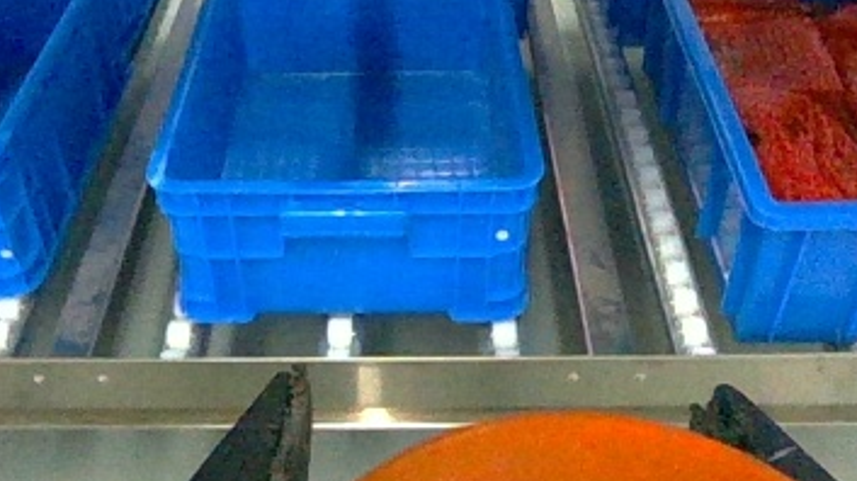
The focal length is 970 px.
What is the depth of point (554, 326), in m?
0.891
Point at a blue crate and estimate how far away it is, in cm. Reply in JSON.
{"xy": [399, 64], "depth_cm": 119.0}
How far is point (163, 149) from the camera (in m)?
0.822
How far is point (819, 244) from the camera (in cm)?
77.4
